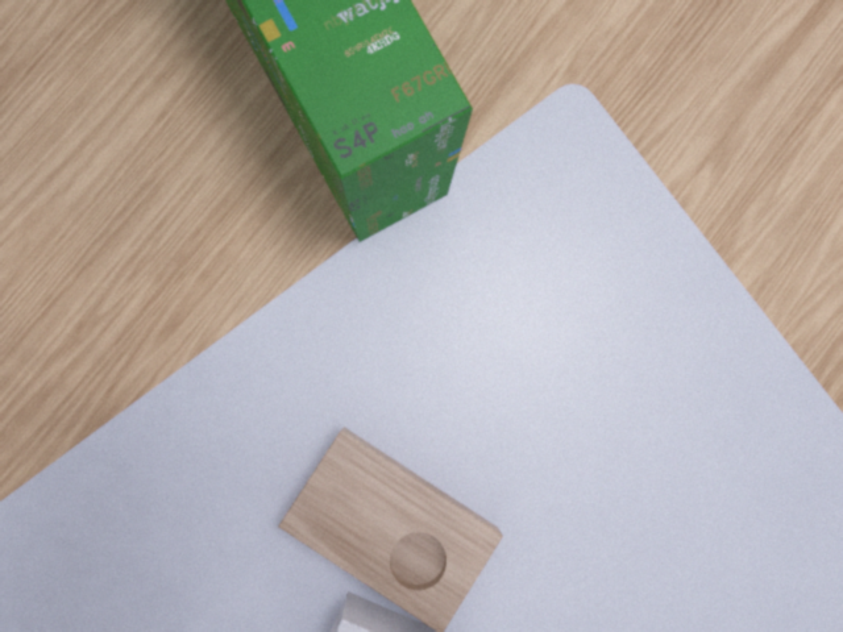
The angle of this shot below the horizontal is 85 degrees.
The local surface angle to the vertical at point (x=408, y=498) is 90 degrees.
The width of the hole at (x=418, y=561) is 2.5 centimetres.
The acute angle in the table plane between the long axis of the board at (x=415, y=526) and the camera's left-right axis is 33 degrees.
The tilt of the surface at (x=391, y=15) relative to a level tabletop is 0 degrees.
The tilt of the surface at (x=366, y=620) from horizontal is 90 degrees.
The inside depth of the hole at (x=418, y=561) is 0.9 centimetres.
